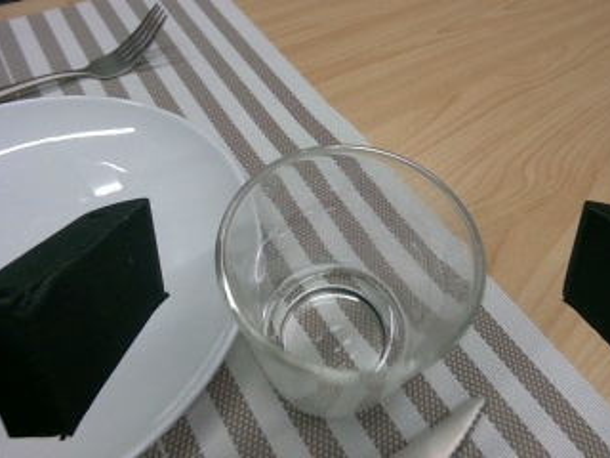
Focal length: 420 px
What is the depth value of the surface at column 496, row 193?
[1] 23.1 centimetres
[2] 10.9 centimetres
[1] 23.1 centimetres
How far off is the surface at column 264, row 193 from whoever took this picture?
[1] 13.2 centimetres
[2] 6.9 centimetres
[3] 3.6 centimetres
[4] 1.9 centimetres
[1] 13.2 centimetres
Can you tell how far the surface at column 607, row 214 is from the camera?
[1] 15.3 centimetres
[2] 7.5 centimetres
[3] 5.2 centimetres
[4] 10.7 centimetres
[2] 7.5 centimetres
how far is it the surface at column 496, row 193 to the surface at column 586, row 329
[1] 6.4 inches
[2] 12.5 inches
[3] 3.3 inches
[3] 3.3 inches
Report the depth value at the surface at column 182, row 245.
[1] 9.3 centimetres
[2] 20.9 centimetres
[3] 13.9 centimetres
[2] 20.9 centimetres
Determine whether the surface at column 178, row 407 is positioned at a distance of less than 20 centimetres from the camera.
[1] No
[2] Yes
[2] Yes
